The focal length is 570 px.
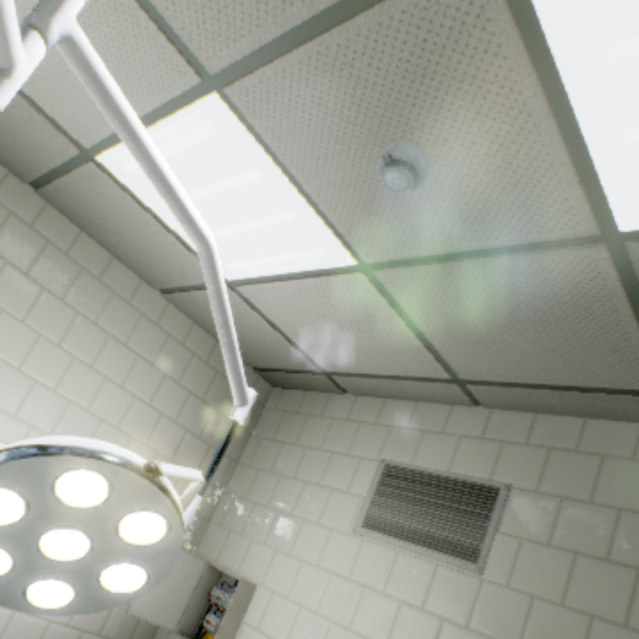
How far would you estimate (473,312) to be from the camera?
8.50 feet

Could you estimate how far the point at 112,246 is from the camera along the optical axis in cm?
352

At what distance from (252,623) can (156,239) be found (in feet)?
7.92

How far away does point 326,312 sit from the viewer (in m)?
3.13

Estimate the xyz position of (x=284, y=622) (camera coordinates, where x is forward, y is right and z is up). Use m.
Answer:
(3.22, -0.22, -1.84)

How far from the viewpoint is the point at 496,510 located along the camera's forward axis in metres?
2.93

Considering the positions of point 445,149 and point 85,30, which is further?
point 85,30

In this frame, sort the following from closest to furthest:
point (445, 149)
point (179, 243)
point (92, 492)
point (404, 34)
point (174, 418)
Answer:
1. point (92, 492)
2. point (404, 34)
3. point (445, 149)
4. point (179, 243)
5. point (174, 418)

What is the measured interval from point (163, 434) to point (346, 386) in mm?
1328

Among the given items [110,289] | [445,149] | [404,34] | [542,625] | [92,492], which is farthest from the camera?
[110,289]

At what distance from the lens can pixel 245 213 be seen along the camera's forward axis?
263 centimetres

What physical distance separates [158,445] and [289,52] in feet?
9.21

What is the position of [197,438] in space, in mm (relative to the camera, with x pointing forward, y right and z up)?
(4059, -914, -890)

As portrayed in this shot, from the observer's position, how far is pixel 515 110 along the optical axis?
1696 millimetres

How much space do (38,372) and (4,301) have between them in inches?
17.7

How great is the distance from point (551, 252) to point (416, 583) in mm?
1851

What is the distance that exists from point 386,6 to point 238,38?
1.63ft

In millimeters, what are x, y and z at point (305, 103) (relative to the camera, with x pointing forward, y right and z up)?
(1958, -58, 690)

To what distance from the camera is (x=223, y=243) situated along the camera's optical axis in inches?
116

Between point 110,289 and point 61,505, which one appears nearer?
point 61,505

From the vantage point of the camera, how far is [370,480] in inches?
138

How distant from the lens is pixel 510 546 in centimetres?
279

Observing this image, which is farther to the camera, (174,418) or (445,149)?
(174,418)
